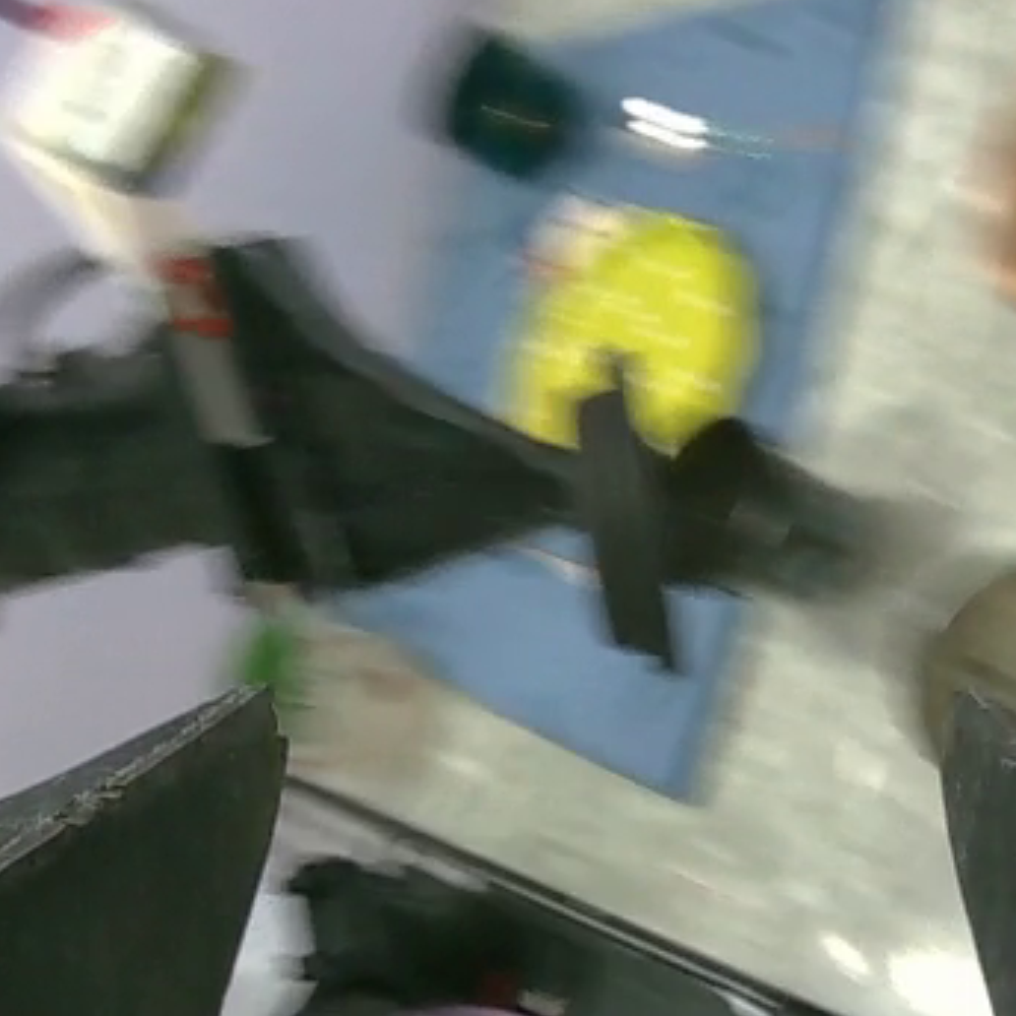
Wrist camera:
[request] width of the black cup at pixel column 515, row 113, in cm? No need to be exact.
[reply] 9 centimeters
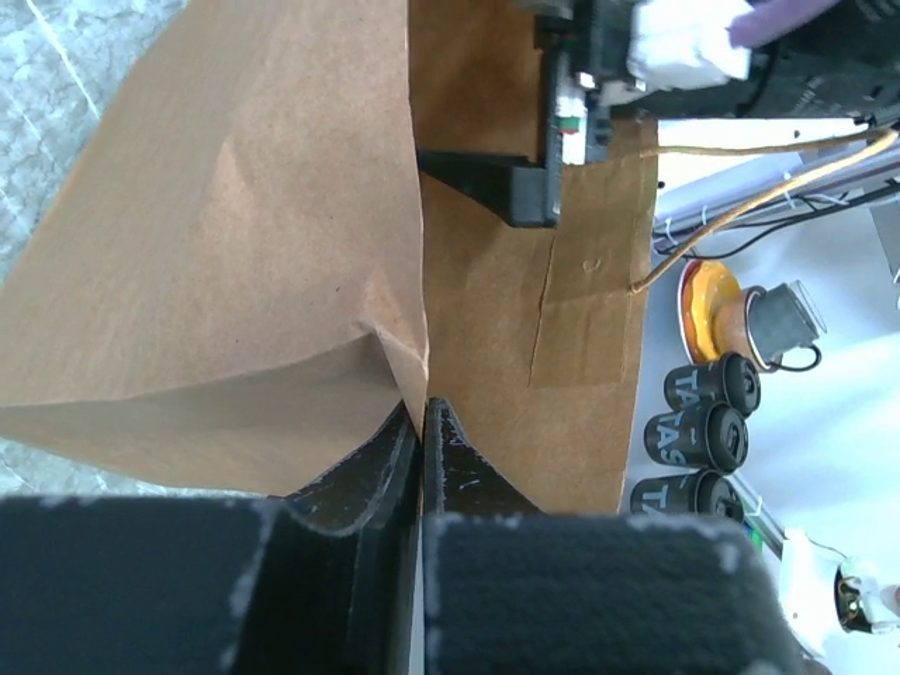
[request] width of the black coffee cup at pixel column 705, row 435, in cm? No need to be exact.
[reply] 8 centimeters
